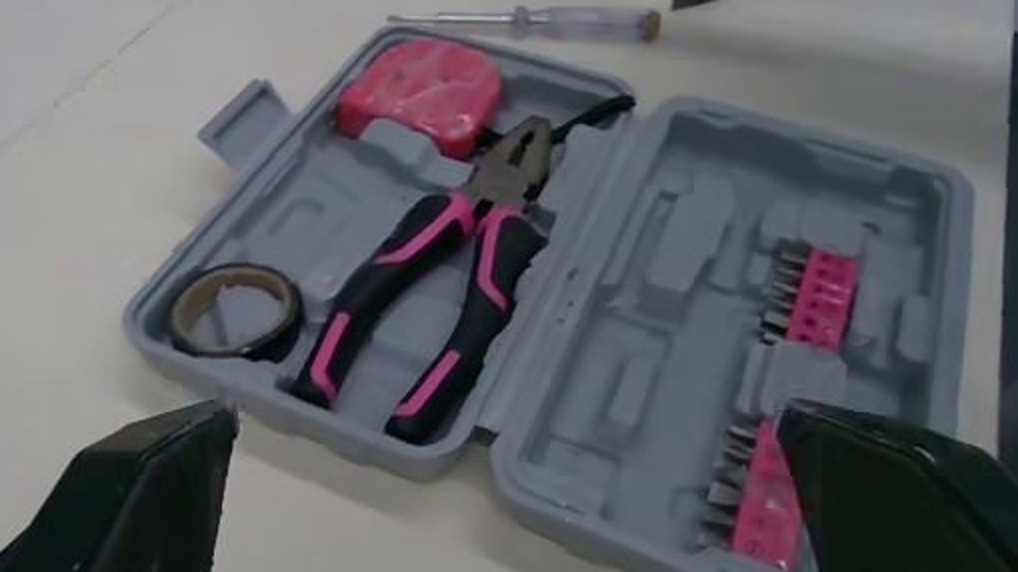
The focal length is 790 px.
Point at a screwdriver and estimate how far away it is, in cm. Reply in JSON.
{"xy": [551, 23], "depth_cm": 38.3}
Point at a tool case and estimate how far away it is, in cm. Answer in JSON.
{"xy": [623, 369], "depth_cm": 24.8}
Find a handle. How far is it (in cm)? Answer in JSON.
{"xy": [507, 247], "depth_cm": 26.8}
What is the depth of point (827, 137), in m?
0.301
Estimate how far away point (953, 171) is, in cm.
28.9
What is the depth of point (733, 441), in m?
0.232
